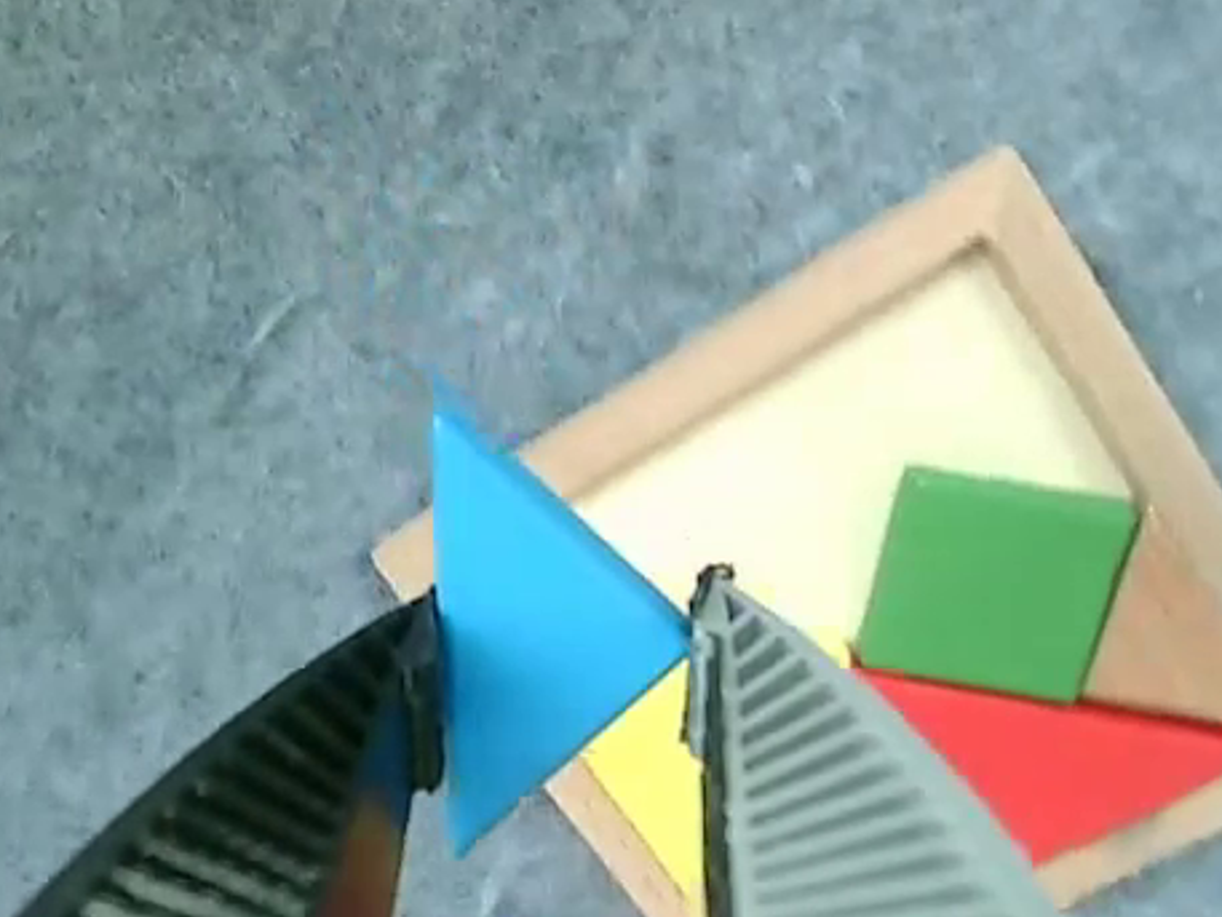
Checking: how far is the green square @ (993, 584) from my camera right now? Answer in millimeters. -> That's 195 mm.
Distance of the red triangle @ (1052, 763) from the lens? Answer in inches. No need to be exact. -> The red triangle @ (1052, 763) sits about 8 in away.
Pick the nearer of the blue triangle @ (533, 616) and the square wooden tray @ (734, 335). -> I'd say the blue triangle.
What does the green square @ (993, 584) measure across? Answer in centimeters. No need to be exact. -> That'd be about 4 cm.
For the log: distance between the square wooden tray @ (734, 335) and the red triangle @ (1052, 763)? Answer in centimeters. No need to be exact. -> ~9 cm
